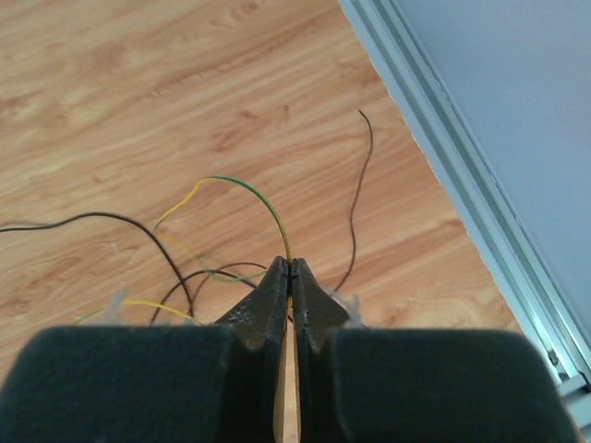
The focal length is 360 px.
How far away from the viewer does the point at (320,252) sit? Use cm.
Roughly 33.6cm.
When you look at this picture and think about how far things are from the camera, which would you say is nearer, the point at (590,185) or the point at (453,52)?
The point at (590,185).
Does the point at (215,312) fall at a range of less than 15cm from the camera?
No.
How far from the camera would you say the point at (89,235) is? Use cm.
Roughly 34.2cm.
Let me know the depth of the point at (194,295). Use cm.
Roughly 33.1cm.
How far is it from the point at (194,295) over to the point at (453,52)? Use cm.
Roughly 34.1cm.
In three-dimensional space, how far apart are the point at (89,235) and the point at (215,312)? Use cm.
Roughly 14.3cm.
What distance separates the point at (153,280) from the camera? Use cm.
Roughly 33.4cm.
